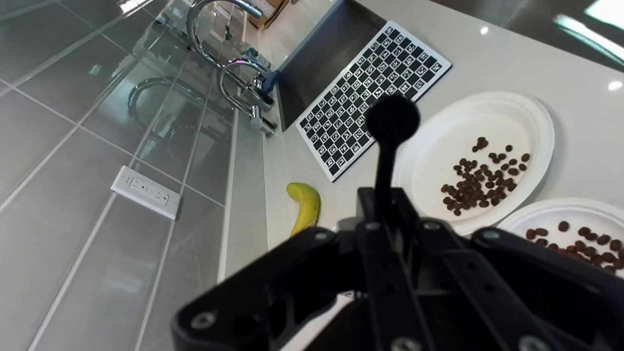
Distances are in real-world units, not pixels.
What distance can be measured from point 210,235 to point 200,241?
0.031m

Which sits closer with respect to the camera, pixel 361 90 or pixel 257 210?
pixel 361 90

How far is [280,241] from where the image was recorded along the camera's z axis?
28.30 inches

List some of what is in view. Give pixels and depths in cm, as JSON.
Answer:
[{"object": "black ladle", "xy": [393, 121], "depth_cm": 14.2}, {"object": "smaller plate", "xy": [577, 208], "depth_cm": 33.7}]

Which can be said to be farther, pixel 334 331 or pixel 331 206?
pixel 331 206

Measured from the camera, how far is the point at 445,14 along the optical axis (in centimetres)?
71.7

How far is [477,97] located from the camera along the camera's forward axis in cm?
50.3

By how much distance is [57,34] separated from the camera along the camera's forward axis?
29.49 inches

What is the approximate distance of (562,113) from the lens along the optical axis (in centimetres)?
41.2

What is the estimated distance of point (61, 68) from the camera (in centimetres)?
68.1

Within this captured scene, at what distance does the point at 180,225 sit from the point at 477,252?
0.593m

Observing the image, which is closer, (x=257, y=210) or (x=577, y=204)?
(x=577, y=204)

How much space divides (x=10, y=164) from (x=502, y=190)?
0.624 meters

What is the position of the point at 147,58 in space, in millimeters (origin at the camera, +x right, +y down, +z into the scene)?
(-456, -324, 976)

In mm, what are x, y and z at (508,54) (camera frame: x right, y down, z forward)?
(286, -181, 528)

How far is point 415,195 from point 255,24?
7.186 ft

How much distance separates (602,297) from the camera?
92 mm

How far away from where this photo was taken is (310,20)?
1.516 m
